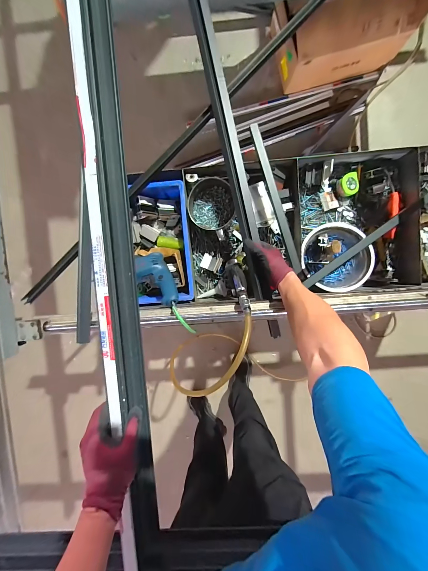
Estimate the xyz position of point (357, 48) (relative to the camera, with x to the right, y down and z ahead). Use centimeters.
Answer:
(64.2, -105.9, 106.6)

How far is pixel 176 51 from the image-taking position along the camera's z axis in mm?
1254

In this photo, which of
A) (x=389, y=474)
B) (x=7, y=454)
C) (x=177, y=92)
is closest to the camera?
(x=389, y=474)

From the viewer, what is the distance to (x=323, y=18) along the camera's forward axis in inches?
38.14

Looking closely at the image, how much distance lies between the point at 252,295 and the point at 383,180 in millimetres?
578

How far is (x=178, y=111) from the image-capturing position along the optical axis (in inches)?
48.58

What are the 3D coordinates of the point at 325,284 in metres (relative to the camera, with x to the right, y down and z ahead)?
(0.356, -0.002, 0.761)

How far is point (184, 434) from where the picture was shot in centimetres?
133.6

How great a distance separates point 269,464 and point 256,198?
0.77m

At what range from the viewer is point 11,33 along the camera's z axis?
1.30 metres

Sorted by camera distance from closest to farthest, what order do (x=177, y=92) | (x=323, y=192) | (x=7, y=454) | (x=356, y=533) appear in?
1. (x=356, y=533)
2. (x=7, y=454)
3. (x=323, y=192)
4. (x=177, y=92)

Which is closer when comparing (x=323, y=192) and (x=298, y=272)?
(x=298, y=272)

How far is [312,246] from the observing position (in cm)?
75.0

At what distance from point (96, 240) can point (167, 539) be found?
585mm

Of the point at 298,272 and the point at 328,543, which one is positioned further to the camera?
the point at 298,272

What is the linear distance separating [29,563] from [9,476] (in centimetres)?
20.3

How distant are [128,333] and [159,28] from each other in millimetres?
1619

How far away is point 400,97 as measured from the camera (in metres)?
1.21

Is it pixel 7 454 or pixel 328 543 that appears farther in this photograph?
pixel 7 454

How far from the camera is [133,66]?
1.28 m

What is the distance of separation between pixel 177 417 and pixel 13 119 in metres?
1.83

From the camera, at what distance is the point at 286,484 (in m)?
0.59

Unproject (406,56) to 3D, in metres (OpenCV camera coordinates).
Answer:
(0.982, -1.165, 1.214)
